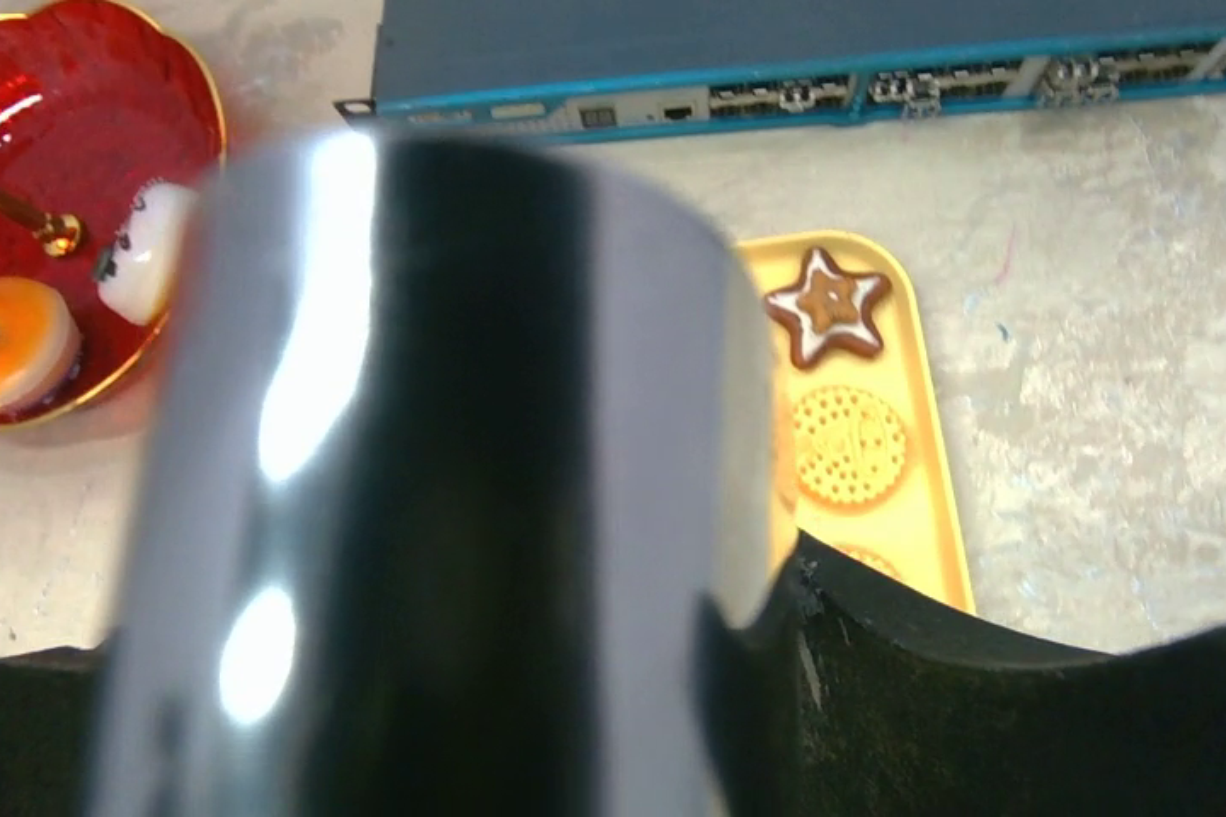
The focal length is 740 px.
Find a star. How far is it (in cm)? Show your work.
Position in the image: (818, 307)
Edges: (768, 316), (885, 295)
Span in pixels = √((885 - 768)² + (316 - 295)²) = 119 px
Physical span ≈ 4.8 cm
Distance = focal length × physical span / span in pixels = 740 × 4.8 / 119 = 29.8 cm
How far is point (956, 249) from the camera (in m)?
0.310
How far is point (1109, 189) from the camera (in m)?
0.305
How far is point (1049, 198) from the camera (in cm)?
30.8
